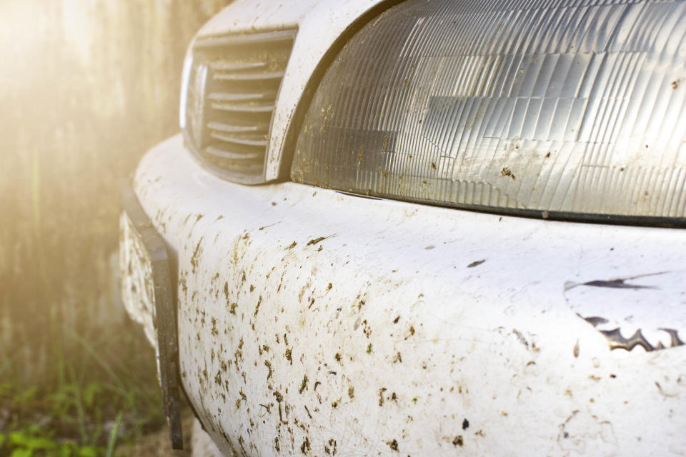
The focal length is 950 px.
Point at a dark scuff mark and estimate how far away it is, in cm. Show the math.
Pixel: (616, 283)
Edge pixels: (564, 286), (668, 272)
Span in the image = √((668 − 564)² + (286 − 272)²) = 105 px
Physical span ≈ 5.0 cm
Depth = focal length × physical span / span in the image = 950 × 5.0 / 105 = 45.2 cm
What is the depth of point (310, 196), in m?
0.598
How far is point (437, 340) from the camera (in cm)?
47.3
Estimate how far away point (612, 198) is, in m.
0.481
